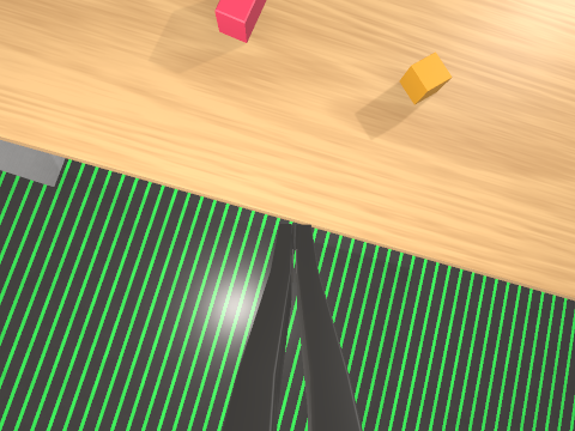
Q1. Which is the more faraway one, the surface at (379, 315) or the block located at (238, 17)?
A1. the surface at (379, 315)

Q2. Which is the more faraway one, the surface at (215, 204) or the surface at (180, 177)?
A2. the surface at (215, 204)

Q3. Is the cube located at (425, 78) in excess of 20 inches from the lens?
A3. no

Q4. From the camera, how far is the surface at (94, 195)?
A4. 46.1 inches

